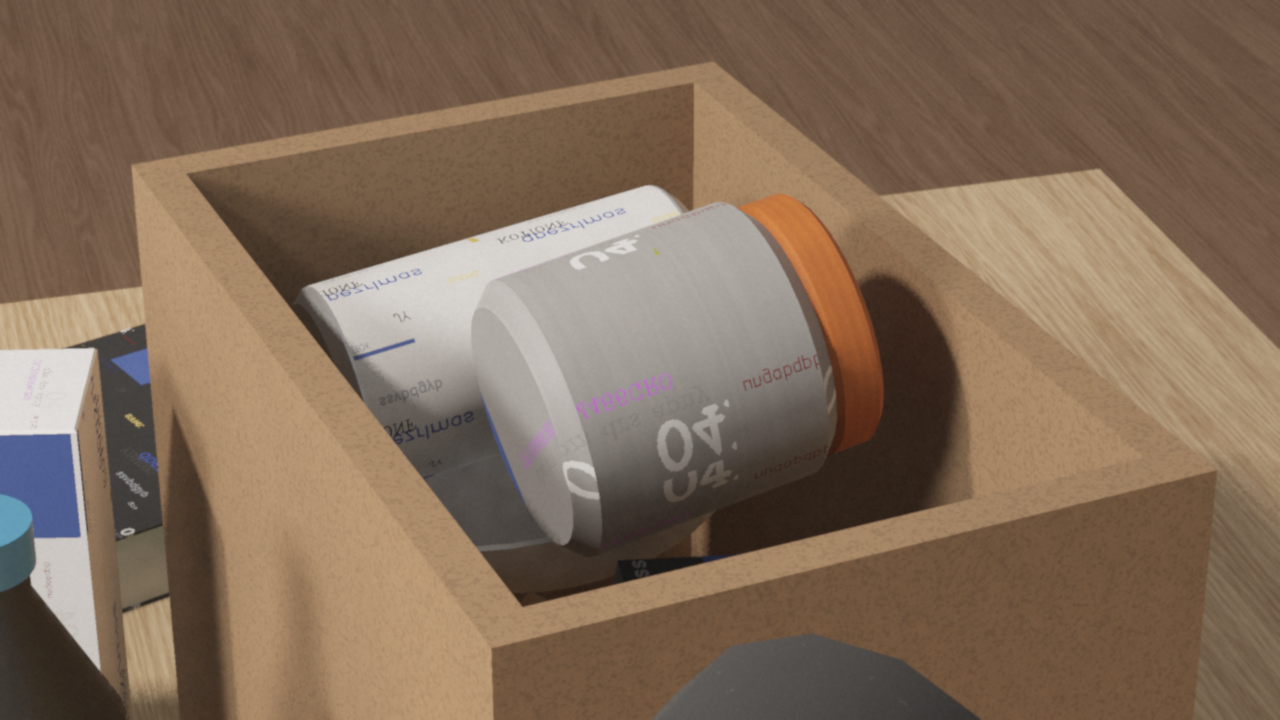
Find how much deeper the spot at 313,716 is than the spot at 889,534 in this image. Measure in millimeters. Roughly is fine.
123 mm.

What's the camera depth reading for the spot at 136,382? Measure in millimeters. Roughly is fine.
1236 mm.

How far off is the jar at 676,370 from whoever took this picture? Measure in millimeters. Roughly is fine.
842 mm.

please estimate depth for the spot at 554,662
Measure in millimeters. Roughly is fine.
733 mm.

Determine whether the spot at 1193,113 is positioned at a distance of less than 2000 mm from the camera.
No.

